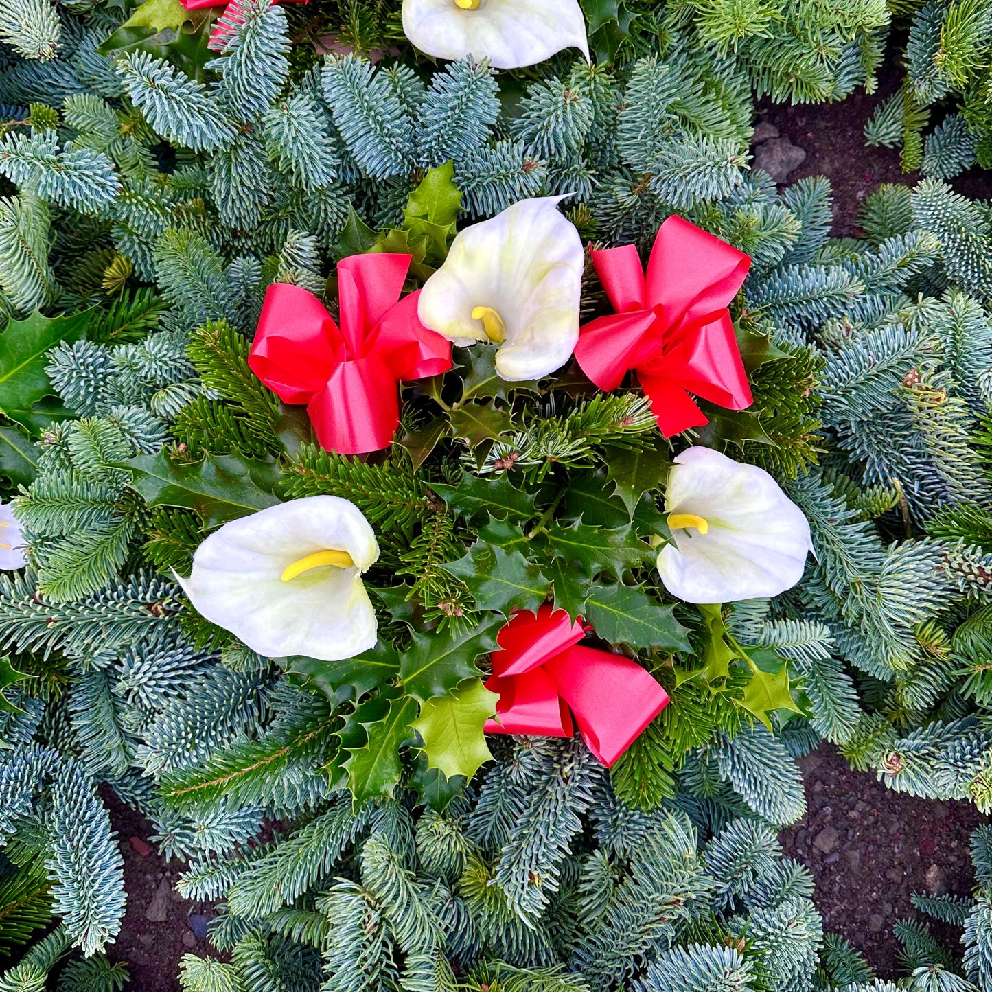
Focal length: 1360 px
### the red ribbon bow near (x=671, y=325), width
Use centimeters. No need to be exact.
About 7 centimeters

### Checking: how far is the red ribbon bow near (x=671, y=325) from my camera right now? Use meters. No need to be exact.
About 0.64 meters

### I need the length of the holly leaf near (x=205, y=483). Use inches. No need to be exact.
About 3 inches

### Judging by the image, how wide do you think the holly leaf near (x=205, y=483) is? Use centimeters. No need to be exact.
About 3 centimeters

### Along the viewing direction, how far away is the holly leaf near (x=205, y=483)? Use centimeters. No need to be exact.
About 61 centimeters

